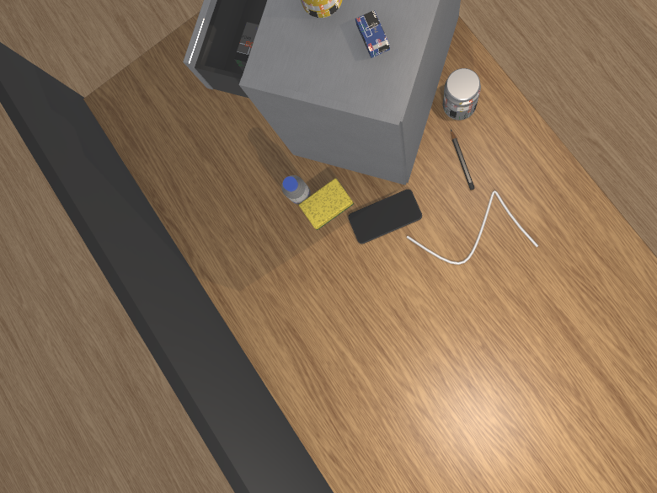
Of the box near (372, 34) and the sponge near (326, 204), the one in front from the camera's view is the box.
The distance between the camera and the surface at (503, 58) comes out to 2.06 m.
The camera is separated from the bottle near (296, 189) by 1.24 m.
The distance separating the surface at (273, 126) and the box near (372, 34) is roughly 0.32 m.
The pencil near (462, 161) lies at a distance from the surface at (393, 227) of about 0.21 m.
